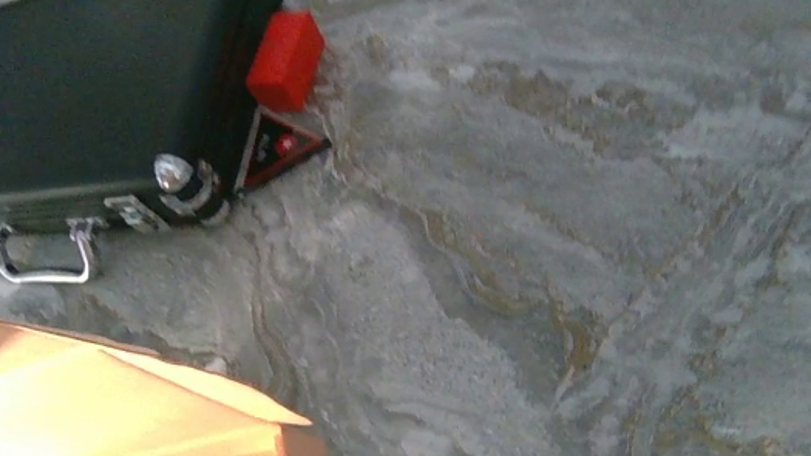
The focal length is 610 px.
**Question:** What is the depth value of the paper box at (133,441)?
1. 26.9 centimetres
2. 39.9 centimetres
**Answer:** 1

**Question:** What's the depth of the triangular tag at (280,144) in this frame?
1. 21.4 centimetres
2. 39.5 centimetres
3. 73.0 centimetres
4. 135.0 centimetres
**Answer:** 2

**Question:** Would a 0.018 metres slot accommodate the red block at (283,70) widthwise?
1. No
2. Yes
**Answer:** 1

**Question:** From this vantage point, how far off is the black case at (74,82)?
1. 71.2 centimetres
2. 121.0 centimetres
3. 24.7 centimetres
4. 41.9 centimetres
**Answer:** 4

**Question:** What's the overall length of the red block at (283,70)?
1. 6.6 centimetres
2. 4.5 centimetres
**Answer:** 1

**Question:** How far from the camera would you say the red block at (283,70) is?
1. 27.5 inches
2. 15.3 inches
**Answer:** 2

